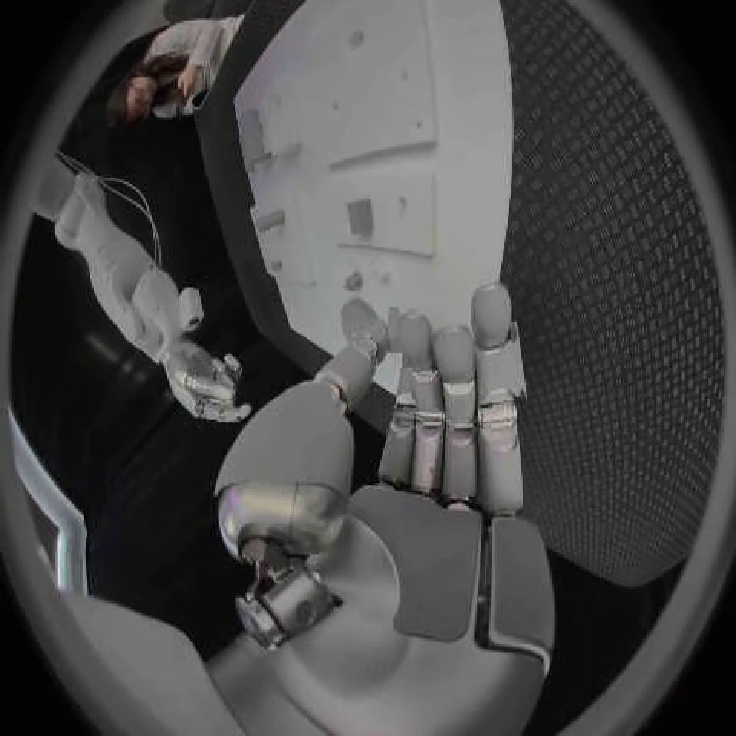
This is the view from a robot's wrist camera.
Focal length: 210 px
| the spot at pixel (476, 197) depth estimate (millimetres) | 110 |
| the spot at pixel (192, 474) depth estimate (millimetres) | 669 |
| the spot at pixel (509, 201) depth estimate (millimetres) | 100 |
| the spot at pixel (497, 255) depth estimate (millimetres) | 121 |
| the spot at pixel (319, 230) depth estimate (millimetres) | 211 |
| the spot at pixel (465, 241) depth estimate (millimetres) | 131 |
